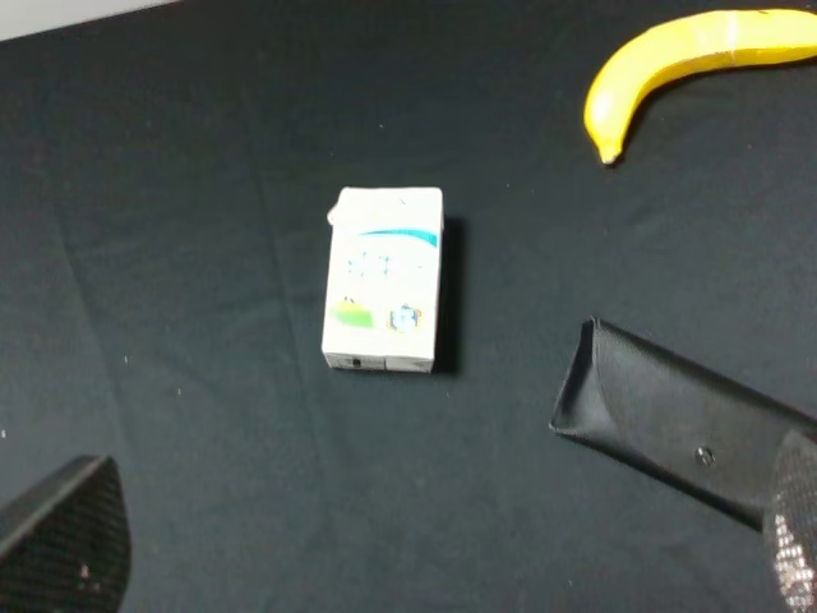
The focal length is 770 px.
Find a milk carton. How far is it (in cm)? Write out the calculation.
Position in the image: (384, 280)
Edges: (378, 369), (387, 188)
Size in the image = sqrt((387 - 378)^2 + (369 - 188)^2) = 181 px
Actual size: about 11.2 cm
Distance = focal length * actual size / size in the image = 770 * 11.2 / 181 = 47.6 cm
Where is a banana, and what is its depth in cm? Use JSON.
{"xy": [689, 61], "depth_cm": 52.6}
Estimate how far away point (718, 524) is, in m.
0.450
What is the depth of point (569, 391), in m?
0.465
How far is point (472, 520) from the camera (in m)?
0.458
